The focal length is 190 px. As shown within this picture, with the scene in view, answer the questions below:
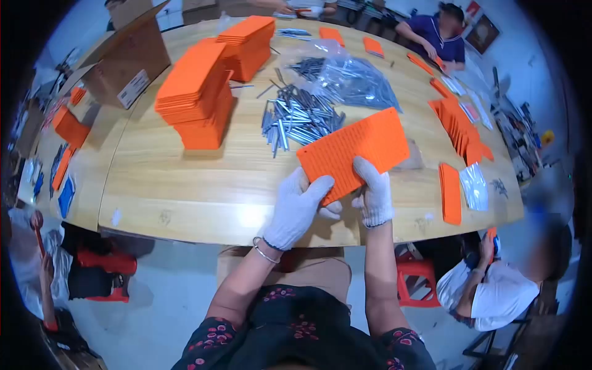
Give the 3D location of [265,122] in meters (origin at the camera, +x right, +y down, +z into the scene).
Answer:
(-0.081, -0.194, 0.477)

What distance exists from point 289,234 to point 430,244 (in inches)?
37.00

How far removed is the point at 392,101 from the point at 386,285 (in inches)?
23.20

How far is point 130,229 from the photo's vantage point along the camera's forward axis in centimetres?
36.4

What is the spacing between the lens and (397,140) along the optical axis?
292mm

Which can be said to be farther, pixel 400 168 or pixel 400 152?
pixel 400 168

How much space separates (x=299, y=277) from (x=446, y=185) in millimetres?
553

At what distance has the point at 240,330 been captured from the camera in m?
0.250

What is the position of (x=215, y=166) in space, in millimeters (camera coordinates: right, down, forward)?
(-187, -67, 413)

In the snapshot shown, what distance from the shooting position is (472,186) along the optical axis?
20.30 inches

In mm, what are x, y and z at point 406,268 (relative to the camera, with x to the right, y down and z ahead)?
(669, 445, 956)

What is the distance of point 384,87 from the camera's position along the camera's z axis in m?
0.556

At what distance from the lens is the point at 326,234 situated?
0.415m

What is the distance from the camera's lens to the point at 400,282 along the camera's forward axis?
3.123ft

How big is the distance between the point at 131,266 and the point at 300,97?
1411 millimetres

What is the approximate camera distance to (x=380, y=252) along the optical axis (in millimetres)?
329

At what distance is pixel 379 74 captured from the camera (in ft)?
1.852

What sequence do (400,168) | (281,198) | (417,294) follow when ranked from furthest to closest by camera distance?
(417,294)
(400,168)
(281,198)

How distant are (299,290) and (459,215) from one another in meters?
0.564

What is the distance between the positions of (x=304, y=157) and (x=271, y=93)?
35.0 centimetres

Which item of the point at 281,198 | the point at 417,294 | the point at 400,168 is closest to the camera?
the point at 281,198
